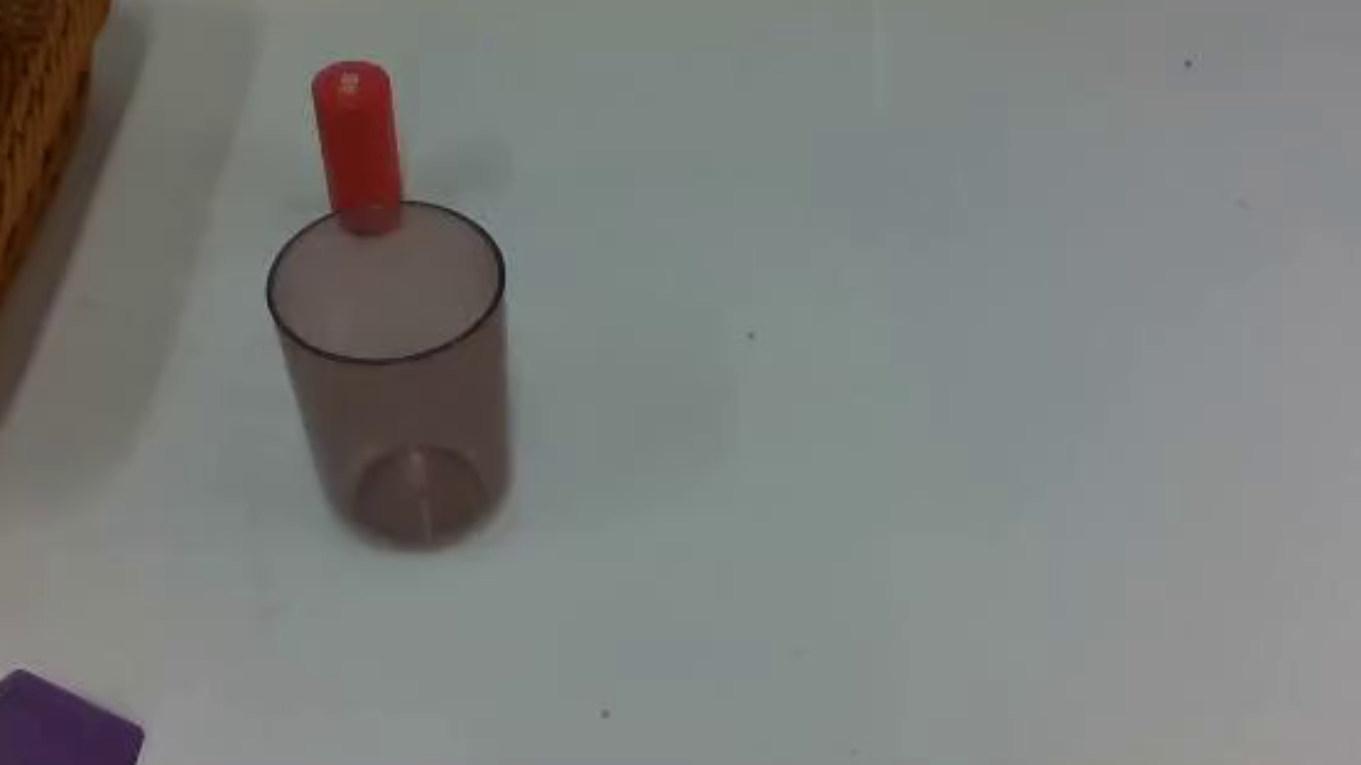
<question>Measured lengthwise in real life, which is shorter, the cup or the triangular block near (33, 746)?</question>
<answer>the triangular block</answer>
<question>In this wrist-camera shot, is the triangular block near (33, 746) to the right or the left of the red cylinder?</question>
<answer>left</answer>
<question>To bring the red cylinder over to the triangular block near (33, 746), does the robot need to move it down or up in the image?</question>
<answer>down</answer>
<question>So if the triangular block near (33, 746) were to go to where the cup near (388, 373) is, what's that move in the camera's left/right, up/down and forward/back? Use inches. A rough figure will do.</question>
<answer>right: 4 inches; up: 4 inches; back: 1 inch</answer>
